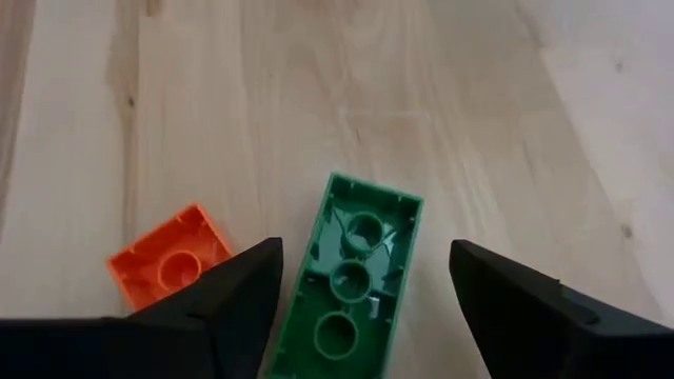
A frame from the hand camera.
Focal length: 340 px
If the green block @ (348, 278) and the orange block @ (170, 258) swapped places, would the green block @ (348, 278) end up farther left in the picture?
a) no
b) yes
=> b
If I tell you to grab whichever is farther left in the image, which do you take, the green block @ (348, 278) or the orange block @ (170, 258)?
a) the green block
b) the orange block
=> b
